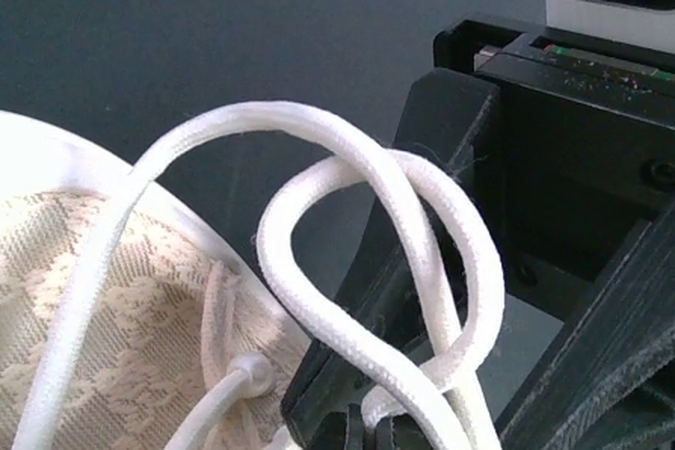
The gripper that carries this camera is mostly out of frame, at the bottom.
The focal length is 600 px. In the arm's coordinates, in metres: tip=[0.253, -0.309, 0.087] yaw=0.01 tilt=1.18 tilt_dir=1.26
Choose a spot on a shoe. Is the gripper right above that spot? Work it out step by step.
Shoe: pixel (35, 269)
Spot straight below the gripper: (367, 445)
Offset right in the image ≈ -0.053 m
Offset up in the image ≈ 0.032 m
Image right, in the arm's axes = (cos(yaw), sin(yaw)) = (cos(0.01), sin(0.01)) = (1.000, 0.010)
Image up, in the arm's axes = (-sin(yaw), cos(yaw)) = (-0.010, 1.000)
Move = offset right · image right + offset up · image up = -0.053 · (1.000, 0.010) + 0.032 · (-0.010, 1.000) = (-0.053, 0.031) m
Target = tip + move = (0.253, -0.309) + (-0.053, 0.031) = (0.200, -0.278) m
Length of the move = √((-0.053)² + 0.031²) = 0.061 m
Lined up (within 0.02 m)? 0.061 ≥ 0.02, so no
